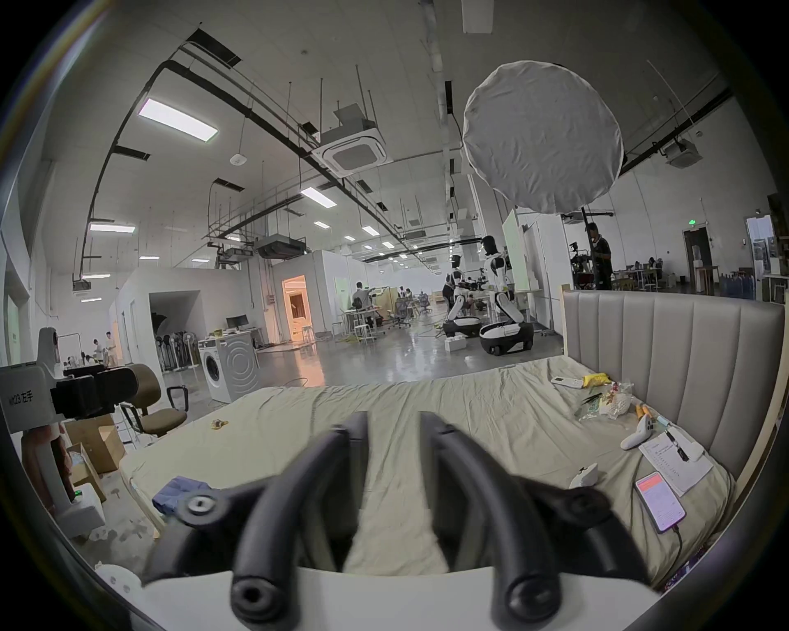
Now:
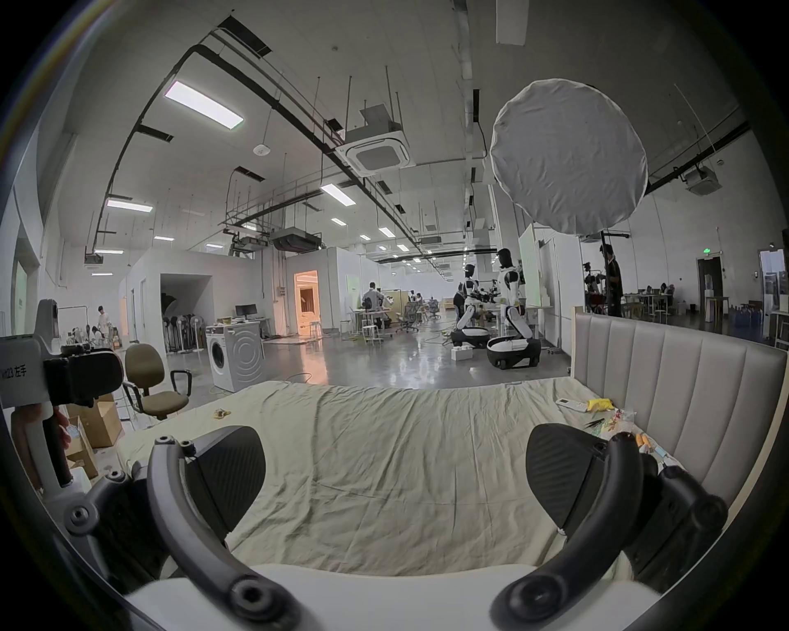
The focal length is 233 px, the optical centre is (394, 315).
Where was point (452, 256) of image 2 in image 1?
[438, 249]
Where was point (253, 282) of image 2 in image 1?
[241, 292]
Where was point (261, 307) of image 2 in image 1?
[252, 317]
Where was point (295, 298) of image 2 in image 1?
[285, 304]
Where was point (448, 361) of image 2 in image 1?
[443, 353]
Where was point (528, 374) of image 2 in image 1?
[522, 357]
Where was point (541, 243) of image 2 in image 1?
[525, 227]
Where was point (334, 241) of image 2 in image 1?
[319, 244]
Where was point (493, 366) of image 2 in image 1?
[487, 353]
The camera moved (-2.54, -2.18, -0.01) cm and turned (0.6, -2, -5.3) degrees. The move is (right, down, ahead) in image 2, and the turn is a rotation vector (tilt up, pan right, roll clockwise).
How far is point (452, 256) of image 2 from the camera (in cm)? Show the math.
In image 1: (438, 249)
Lens distortion: small
With the camera's turn undone = (438, 249) rotated by (-0.6, 2, 5.3) degrees = (452, 256)
Shift in x = 452 - 452 = 0 px, too small to triangulate
Depth by eye ≈ 765.0 cm
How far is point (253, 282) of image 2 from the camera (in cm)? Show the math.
In image 1: (241, 292)
Lens distortion: too large to triangulate
Depth by eye ≈ 733.1 cm
